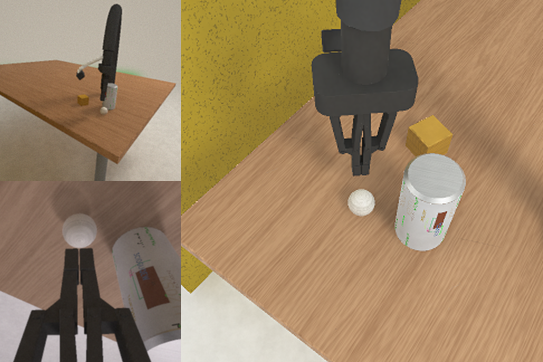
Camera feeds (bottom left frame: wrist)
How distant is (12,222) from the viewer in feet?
0.622

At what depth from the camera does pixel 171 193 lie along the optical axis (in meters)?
0.177

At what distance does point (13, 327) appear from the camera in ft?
6.400

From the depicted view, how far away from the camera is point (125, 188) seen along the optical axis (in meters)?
0.170

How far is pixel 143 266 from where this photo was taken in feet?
0.537
